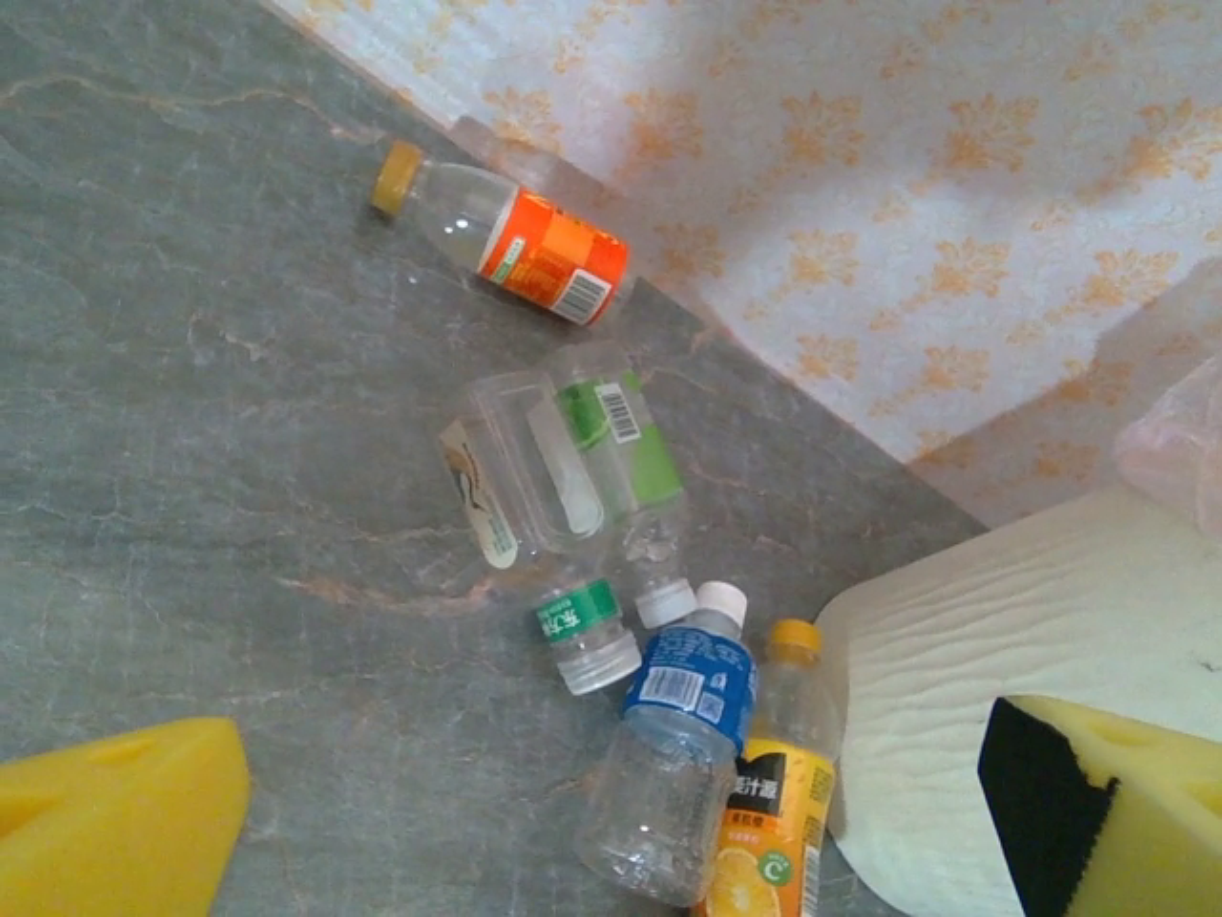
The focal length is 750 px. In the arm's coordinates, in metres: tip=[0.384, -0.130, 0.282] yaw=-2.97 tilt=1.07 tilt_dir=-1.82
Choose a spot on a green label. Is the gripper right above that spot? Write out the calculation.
Green label: pixel (575, 612)
Where the gripper would land: (209, 811)
Error right in the picture ~ 0.136 m
Error up in the picture ~ 0.089 m
Picture right, in the arm's axes = (cos(yaw), sin(yaw)) = (cos(-2.97), sin(-2.97)) = (-0.985, -0.171)
Picture up, in the arm's axes = (-sin(yaw), cos(yaw)) = (0.171, -0.985)
Move = error right * picture right + error up * picture up = 0.136 * (-0.985, -0.171) + 0.089 * (0.171, -0.985) = (-0.119, -0.111) m
Target = tip + move = (0.384, -0.130) + (-0.119, -0.111) = (0.265, -0.241) m
Distance to move = sqrt((-0.119)**2 + (-0.111)**2) = 0.163 m
Lined up (within 0.02 m)? 0.163 >= 0.02, so no
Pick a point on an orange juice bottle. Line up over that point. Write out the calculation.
Orange juice bottle: pixel (766, 877)
Where the gripper would land: (209, 811)
Error right in the picture ~ 0.237 m
Error up in the picture ~ -0.027 m
Picture right, in the arm's axes = (cos(yaw), sin(yaw)) = (cos(-2.97), sin(-2.97)) = (-0.985, -0.171)
Picture up, in the arm's axes = (-sin(yaw), cos(yaw)) = (0.171, -0.985)
Move = error right * picture right + error up * picture up = 0.237 * (-0.985, -0.171) + (-0.027) * (0.171, -0.985) = (-0.238, -0.014) m
Target = tip + move = (0.384, -0.130) + (-0.238, -0.014) = (0.146, -0.144) m
Distance to move = sqrt((-0.238)**2 + (-0.014)**2) = 0.238 m
Already lined up (within 0.02 m)? 0.238 >= 0.02, so no
